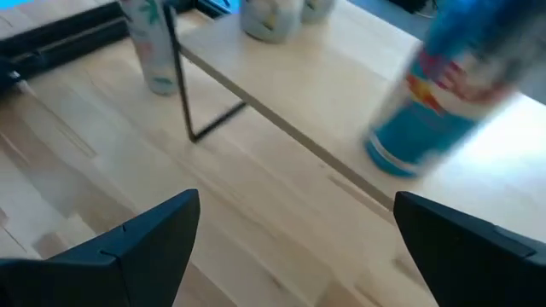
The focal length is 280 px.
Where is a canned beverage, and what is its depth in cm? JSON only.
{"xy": [484, 46], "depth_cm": 11.2}
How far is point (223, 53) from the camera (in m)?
0.238
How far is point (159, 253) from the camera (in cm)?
7.4
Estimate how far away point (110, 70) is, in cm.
41.2
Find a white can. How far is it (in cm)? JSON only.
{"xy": [150, 15], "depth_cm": 30.1}
